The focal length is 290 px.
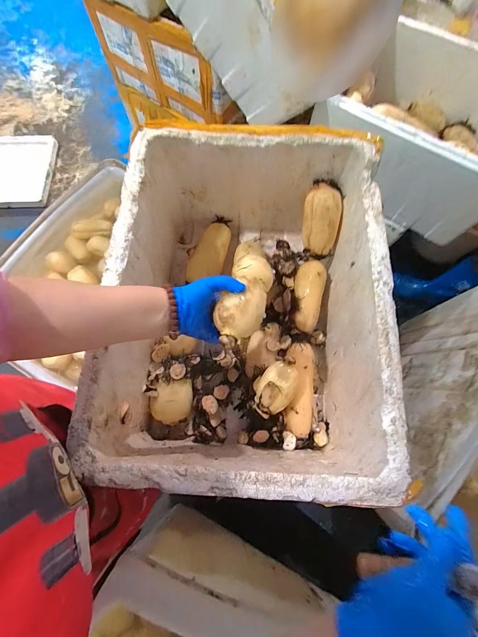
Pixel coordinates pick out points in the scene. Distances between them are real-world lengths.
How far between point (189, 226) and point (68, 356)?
1.847 ft

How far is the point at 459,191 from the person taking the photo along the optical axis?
2.784 feet

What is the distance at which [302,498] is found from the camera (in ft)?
1.165

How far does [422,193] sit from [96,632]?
4.797ft

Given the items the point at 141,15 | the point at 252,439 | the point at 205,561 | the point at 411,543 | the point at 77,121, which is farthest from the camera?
the point at 77,121

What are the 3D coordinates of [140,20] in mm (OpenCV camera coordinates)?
(-326, -987, 951)

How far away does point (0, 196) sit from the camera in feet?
6.607

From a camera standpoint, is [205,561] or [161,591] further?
[205,561]

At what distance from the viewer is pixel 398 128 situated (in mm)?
797

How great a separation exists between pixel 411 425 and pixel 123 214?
80.7cm

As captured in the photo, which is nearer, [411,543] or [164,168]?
[411,543]

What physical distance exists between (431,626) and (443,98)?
1.457 m

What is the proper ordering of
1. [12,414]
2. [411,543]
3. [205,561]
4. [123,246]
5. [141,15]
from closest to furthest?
[12,414] < [411,543] < [123,246] < [205,561] < [141,15]

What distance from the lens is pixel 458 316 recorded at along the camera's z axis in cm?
86.9

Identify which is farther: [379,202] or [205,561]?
[205,561]

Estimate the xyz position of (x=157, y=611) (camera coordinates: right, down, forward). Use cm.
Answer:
(-13.3, 47.9, 47.1)

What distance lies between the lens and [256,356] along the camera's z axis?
62.4 cm

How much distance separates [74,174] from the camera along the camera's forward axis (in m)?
1.671

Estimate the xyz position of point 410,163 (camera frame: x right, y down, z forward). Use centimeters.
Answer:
(50.5, -45.6, 84.6)

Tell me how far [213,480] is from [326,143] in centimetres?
58.3

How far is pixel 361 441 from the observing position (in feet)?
1.495

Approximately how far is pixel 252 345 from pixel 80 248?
818mm

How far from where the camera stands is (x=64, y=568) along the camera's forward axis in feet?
0.682
